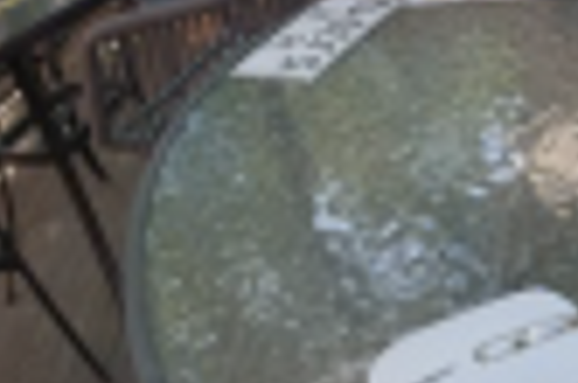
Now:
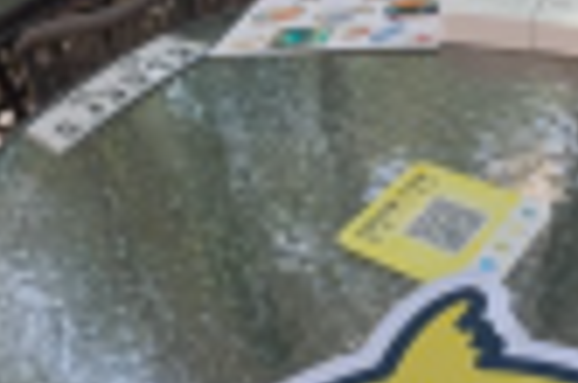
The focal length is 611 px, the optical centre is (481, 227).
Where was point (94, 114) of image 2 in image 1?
[326, 50]
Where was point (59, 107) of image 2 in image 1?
[262, 51]
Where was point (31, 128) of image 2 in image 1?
[236, 72]
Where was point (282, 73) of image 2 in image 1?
[500, 11]
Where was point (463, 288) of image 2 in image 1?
out of view
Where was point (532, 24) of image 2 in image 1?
out of view
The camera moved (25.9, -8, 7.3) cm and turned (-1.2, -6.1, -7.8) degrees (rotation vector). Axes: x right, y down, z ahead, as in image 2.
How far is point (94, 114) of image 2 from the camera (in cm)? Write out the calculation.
In image 1: (326, 50)
Lens distortion: too large to triangulate
Depth by eye ≈ 42.1 cm
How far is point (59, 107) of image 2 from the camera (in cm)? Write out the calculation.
In image 1: (262, 51)
Lens distortion: too large to triangulate
Depth by eye ≈ 43.9 cm
